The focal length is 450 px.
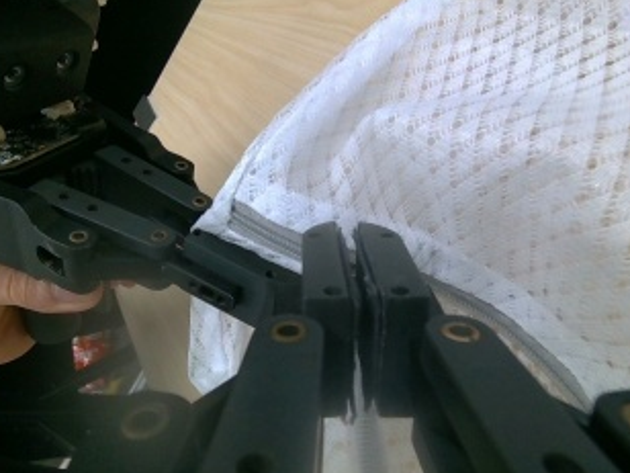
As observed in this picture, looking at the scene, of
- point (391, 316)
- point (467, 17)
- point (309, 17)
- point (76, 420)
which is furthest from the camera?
point (76, 420)

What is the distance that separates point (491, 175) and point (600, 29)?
0.05 meters

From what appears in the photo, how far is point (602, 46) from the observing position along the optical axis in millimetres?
133

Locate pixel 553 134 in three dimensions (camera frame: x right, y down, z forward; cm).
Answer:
(7.2, -3.1, 13.4)

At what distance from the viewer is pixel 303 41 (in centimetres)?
26.0

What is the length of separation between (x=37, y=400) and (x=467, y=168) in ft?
4.98

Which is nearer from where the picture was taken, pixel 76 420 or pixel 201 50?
pixel 201 50

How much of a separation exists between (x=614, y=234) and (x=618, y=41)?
0.06m

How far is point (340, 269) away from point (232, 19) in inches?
12.27

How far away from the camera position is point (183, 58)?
14.91 inches

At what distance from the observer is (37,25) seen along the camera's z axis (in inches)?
4.33

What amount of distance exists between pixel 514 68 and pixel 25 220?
0.493 ft

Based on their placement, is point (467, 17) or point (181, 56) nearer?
point (467, 17)

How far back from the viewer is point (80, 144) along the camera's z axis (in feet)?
0.42

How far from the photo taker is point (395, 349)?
0.244ft

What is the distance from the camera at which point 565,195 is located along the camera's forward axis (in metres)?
0.13

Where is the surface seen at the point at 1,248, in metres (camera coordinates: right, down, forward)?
(-0.080, 0.003, 0.111)

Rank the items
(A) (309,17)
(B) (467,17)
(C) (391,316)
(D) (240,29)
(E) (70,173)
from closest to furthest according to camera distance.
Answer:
(C) (391,316)
(E) (70,173)
(B) (467,17)
(A) (309,17)
(D) (240,29)

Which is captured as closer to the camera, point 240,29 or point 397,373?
point 397,373

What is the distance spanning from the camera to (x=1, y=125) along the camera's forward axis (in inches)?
4.50

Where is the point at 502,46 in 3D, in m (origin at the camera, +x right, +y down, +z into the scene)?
(0.063, -0.065, 0.150)

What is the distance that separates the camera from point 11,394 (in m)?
1.25

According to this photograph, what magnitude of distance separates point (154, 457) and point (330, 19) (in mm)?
249
